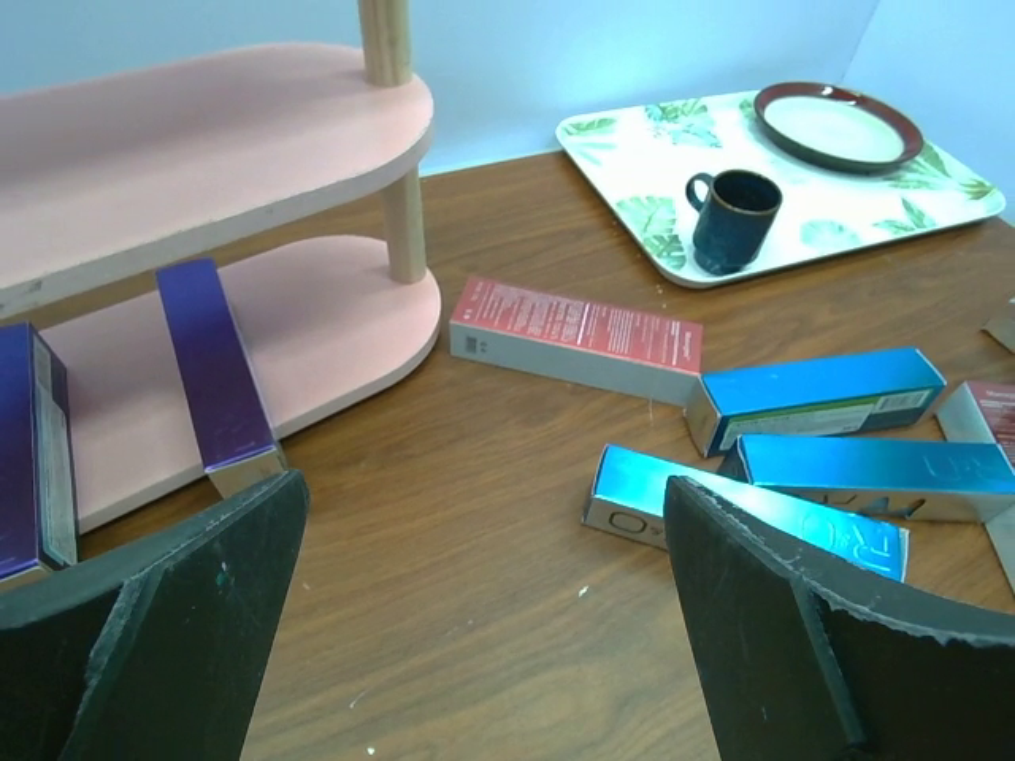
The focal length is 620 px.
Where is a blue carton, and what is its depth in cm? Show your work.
Position in the image: (876, 389)
Edges: (687, 417), (943, 378)
Apparent size = √((943 − 687)² + (417 − 378)²) = 259 px
Actual size ≈ 19.5 cm
Depth = focal length × actual size ÷ apparent size = 620 × 19.5 ÷ 259 = 46.7 cm
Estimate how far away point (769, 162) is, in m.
0.72
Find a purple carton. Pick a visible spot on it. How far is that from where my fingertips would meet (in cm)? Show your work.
Where the fingertips would meet: at (483, 488), depth ≈ 14.8 cm
Purple carton: at (241, 452), depth ≈ 35.3 cm
Forward = object depth − fingertip depth = 35.3 − 14.8 = 20.5 cm
Right of the fingertips ≈ -15.0 cm
Down from the fingertips ≈ 1.4 cm
Distance = √(forward² + right² + down²) = √(20.5² + (-15.0)² + 1.4²) = 25.4 cm
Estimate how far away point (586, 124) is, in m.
0.74
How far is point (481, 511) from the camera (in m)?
0.42
